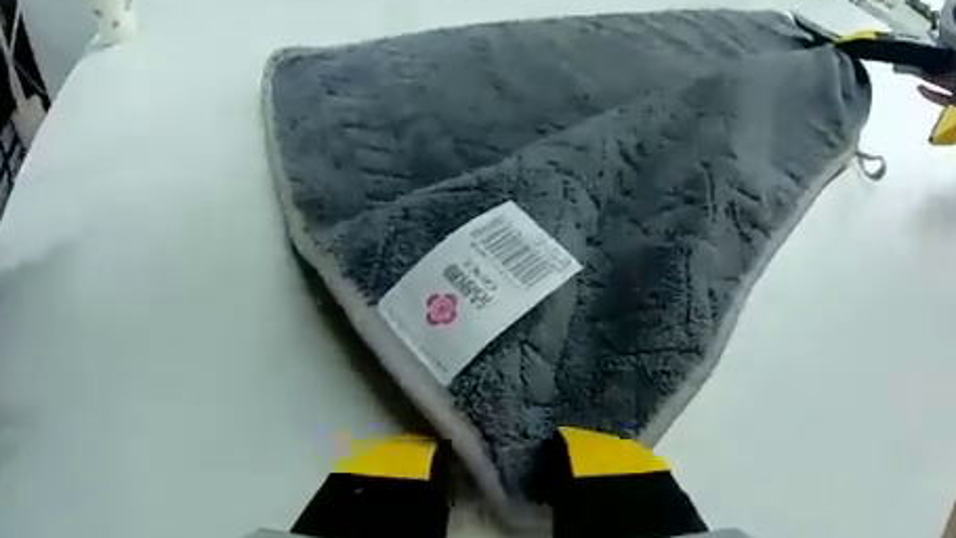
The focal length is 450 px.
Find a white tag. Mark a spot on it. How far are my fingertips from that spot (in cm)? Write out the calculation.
Where the fingertips would meet: pixel (484, 408), depth ≈ 12.4 cm
White tag: pixel (492, 270), depth ≈ 12.2 cm
Ahead = object depth − fingertip depth = 12.2 − 12.4 = -0.2 cm
Right of the fingertips ≈ 0.2 cm
Down from the fingertips ≈ -4.1 cm
Straight-line distance = √(ahead² + right² + down²) = √((-0.2)² + 0.2² + (-4.1)²) = 4.1 cm
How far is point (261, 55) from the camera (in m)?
0.293
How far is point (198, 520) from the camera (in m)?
0.095
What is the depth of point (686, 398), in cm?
13.7
